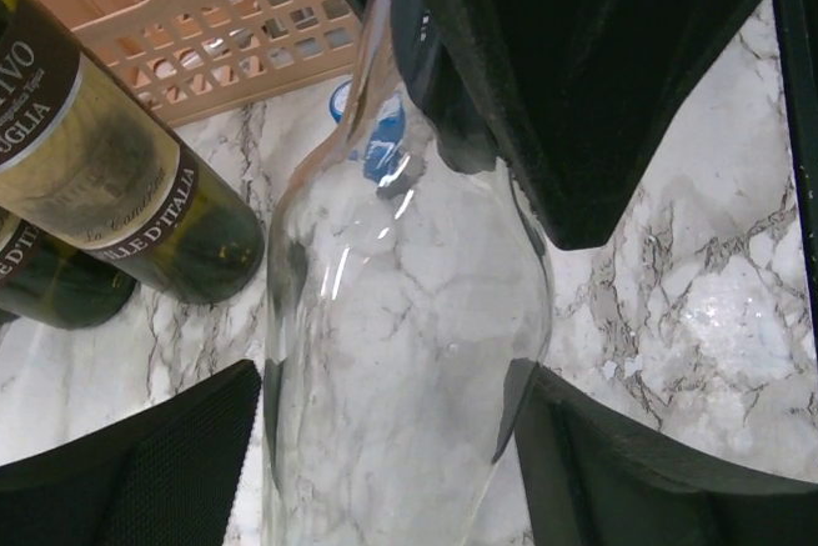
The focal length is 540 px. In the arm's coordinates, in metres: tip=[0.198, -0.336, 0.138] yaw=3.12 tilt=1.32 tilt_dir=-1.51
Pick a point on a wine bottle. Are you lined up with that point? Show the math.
Wine bottle: at (0, 104)
Spot straight below the gripper: (469, 447)
Gap right in the picture ≈ -0.122 m
Gap up in the picture ≈ 0.093 m
Picture right, in the arm's axes = (cos(yaw), sin(yaw)) = (cos(3.12), sin(3.12)) = (-1.000, 0.022)
Picture up, in the arm's axes = (-sin(yaw), cos(yaw)) = (-0.022, -1.000)
Move = gap right × picture right + gap up × picture up = -0.122 × (-1.000, 0.022) + 0.093 × (-0.022, -1.000) = (0.120, -0.096) m
New position = tip + move = (0.198, -0.336) + (0.120, -0.096) = (0.318, -0.432) m
Distance to move = √(0.120² + (-0.096)²) = 0.154 m
Lined up (within 0.02 m)? 0.154 ≥ 0.02, so no
